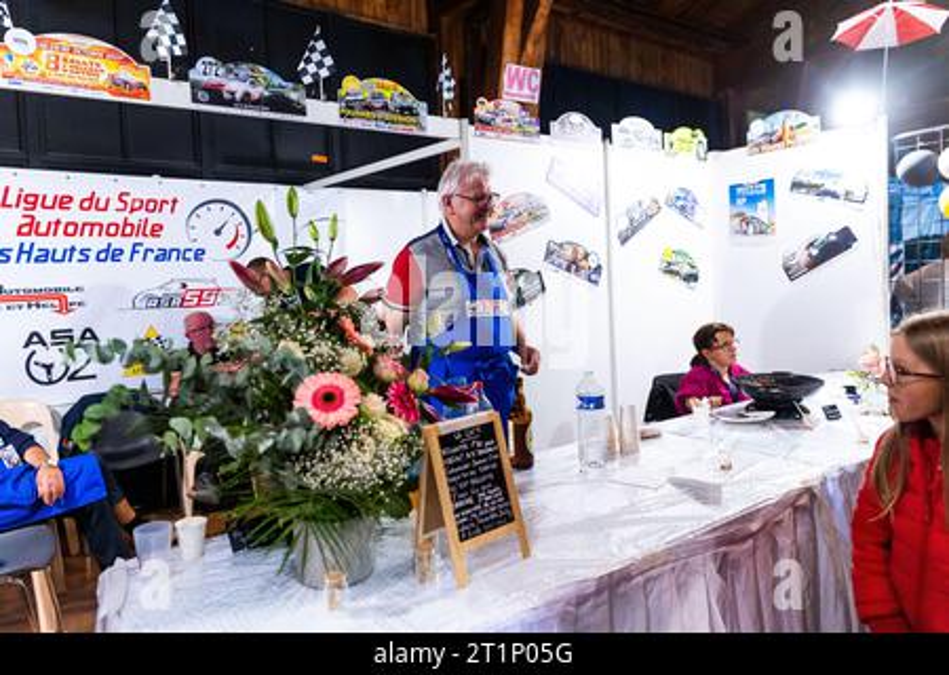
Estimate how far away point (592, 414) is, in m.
1.859
